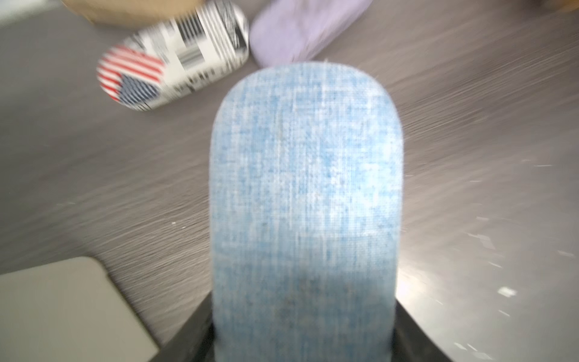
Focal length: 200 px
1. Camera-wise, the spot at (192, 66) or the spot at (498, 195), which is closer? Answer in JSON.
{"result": "spot at (192, 66)"}
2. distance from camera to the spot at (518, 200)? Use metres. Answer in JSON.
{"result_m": 0.239}
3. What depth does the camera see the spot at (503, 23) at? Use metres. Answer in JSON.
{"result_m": 0.252}
